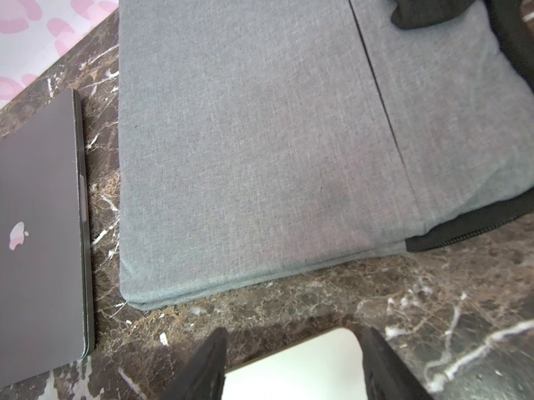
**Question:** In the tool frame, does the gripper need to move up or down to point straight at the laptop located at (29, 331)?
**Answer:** Down

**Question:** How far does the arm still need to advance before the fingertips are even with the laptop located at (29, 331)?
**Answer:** Around 0.099 m

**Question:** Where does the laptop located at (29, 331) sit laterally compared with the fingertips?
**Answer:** 0.278 m left

